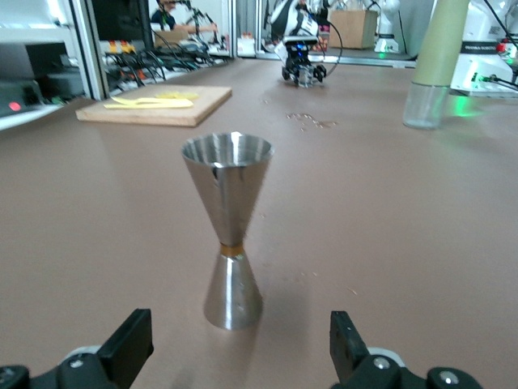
How big a vertical shift, in the gripper frame, aims the gripper at the metal jigger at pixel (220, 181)? Measure in inches. Answer in JSON. Positive means down. -> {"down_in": -2.8}
Where does the metal jigger sit laterally compared with the fingertips? Measure in inches. Answer in JSON. Count right as positive. -> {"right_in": -0.4}
